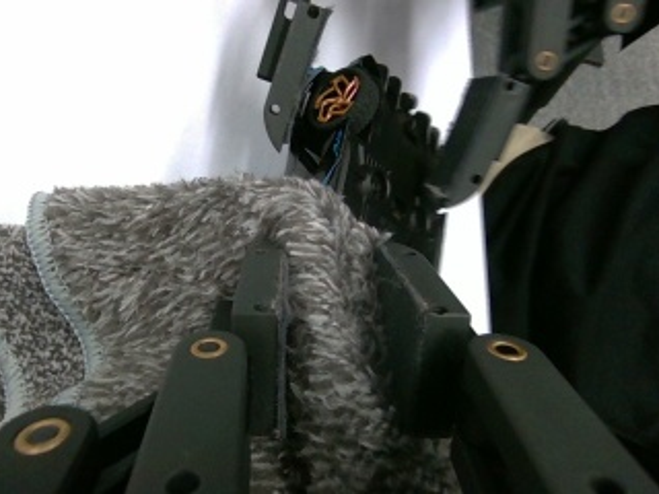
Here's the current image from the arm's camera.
The grey fleece cloth near <161, 268> appears at a camera distance of 9cm.
The estimated depth of point <439, 437> from the camera is 8cm.
Depth-wise, point <165, 132> exceeds point <458, 383> by 10cm.
The Euclidean distance from point <305, 470> to point <458, 383> measures 3cm.
The actual distance between the grey fleece cloth near <161, 268> and point <361, 385> is close to 5cm.
The range from the camera to point <235, 114> is 19cm.
